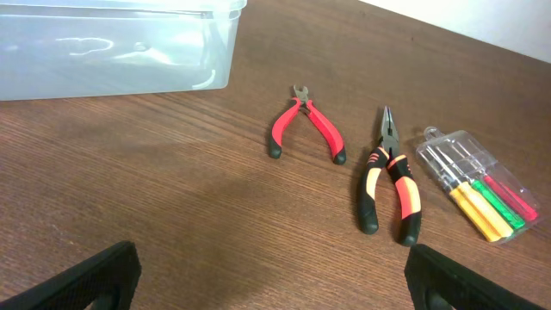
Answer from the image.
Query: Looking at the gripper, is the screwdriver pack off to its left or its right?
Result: right
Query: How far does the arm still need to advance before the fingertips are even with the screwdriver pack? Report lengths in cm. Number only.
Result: 14.3
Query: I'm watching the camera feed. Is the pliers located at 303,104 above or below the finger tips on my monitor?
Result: above
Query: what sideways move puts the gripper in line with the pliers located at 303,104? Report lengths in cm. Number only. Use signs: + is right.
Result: 3.2
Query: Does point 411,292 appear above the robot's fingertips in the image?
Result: no
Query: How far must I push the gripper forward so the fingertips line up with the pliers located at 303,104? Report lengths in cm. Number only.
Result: 23.2
